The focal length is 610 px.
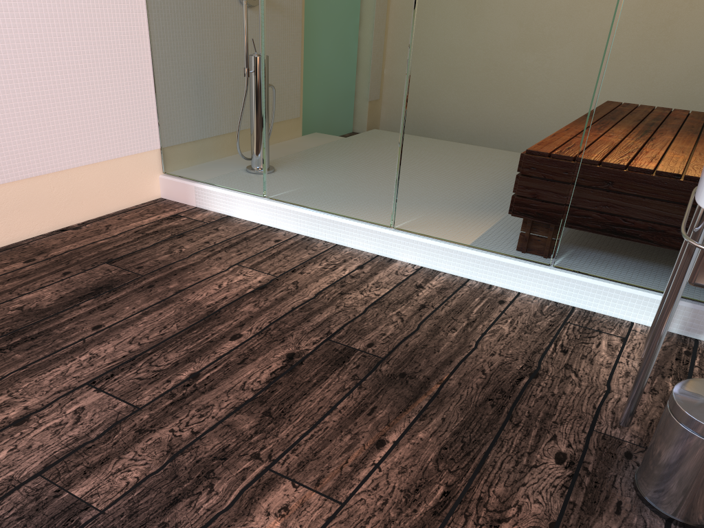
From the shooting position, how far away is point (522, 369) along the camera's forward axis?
1920mm

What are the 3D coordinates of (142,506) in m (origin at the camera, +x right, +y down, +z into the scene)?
(-0.47, 0.48, 1.35)

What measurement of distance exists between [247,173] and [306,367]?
4.48ft

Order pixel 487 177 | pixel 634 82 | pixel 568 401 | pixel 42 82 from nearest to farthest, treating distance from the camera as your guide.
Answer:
pixel 568 401, pixel 634 82, pixel 487 177, pixel 42 82

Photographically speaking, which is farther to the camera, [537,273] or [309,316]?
[537,273]

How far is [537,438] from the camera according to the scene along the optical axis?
1.62 metres

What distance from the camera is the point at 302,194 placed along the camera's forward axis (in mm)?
2801

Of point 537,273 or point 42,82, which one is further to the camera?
point 42,82

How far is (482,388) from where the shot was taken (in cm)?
181

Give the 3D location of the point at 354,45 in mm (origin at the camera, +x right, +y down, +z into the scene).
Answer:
(9, -954, 2395)

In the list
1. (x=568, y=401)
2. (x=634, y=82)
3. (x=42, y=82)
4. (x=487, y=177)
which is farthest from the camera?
(x=42, y=82)

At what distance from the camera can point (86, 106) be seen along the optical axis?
107 inches

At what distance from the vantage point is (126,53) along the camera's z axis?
2.81 metres

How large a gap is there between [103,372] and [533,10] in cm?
179

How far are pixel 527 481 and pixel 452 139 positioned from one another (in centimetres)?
134

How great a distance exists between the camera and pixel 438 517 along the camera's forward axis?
137cm

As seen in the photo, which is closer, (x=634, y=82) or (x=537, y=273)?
(x=634, y=82)

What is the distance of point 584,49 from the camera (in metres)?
1.99

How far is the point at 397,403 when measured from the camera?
173 cm

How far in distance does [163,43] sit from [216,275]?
1.24 m

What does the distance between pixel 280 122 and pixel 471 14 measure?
0.96 meters

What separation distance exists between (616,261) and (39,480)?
6.35 feet

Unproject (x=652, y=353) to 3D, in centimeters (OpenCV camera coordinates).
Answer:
(74, 16, 150)
